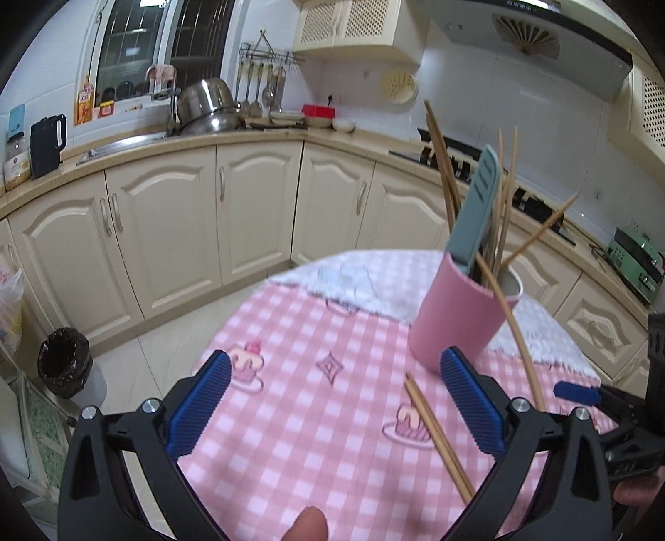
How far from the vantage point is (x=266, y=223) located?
1188 millimetres

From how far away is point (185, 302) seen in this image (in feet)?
3.444

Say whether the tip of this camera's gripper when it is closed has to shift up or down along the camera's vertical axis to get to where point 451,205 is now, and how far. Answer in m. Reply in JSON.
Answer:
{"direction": "up", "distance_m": 0.101}

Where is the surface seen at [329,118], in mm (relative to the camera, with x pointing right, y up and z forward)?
(-37, 1038, 1433)

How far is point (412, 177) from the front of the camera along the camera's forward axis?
80.7 cm

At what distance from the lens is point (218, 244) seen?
3.394ft

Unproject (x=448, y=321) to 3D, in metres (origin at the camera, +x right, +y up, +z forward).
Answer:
(0.098, -0.037, 0.204)

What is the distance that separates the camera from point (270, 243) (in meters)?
1.287

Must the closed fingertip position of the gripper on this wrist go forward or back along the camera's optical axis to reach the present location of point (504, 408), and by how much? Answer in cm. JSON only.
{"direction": "back", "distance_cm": 6.7}

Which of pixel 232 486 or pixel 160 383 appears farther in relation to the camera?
pixel 160 383

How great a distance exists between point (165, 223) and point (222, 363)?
931 mm

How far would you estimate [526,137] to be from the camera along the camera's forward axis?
2.740 feet

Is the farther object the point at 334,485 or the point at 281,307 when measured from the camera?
the point at 281,307

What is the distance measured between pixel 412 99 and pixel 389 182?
76.5 centimetres

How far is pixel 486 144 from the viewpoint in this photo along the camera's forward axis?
0.999 m

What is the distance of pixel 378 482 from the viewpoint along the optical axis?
0.142 m

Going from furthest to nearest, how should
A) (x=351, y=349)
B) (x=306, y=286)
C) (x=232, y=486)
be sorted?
(x=306, y=286) → (x=351, y=349) → (x=232, y=486)

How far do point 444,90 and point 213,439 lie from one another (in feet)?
5.162

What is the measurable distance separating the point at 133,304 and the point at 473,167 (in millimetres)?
1430

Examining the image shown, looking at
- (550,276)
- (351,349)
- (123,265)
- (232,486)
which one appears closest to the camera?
(232,486)

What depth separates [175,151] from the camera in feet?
2.223

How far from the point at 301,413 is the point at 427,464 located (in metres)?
0.112

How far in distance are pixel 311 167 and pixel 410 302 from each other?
0.974m

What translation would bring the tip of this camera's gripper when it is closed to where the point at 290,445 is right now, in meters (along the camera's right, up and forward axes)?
(-0.033, -0.089, 0.028)

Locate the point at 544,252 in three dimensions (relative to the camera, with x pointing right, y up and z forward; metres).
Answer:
(0.628, 0.077, 0.573)

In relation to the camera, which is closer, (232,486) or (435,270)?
(232,486)

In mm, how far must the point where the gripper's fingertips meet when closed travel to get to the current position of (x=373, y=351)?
129
